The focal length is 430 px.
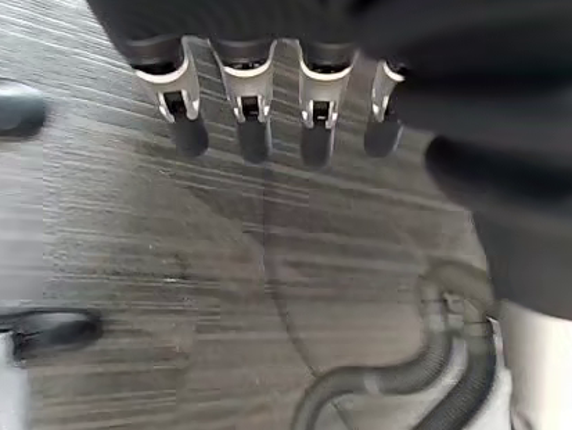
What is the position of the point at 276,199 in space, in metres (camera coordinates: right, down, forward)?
(-0.014, -0.025, 0.708)

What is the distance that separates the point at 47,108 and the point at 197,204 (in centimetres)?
21.6

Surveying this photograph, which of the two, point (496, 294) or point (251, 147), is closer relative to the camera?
point (496, 294)

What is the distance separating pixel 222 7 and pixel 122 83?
55.6cm

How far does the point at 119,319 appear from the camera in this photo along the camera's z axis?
0.67 meters

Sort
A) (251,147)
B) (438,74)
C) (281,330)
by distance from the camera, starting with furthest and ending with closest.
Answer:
(281,330), (251,147), (438,74)

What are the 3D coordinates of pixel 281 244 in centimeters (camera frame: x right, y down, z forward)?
(-0.5, 5.2, 74.2)

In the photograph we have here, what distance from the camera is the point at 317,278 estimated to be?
0.80 meters

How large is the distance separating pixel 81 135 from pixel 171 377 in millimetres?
415

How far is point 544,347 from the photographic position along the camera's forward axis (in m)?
0.06

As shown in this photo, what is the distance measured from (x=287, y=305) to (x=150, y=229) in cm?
28.7

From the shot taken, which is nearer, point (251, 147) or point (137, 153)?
point (251, 147)

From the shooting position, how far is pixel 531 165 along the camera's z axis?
0.158 ft

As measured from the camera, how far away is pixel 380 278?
87.1cm

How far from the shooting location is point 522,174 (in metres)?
0.05

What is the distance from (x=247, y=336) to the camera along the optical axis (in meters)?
0.78

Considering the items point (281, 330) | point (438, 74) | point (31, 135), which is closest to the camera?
point (438, 74)

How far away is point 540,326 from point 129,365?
0.73 metres

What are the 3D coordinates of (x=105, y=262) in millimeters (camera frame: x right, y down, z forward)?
(-251, 69, 633)

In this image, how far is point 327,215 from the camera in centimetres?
76.0

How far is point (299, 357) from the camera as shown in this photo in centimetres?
85.1

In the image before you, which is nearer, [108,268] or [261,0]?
[261,0]

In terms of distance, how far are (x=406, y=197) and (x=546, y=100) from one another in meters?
0.81
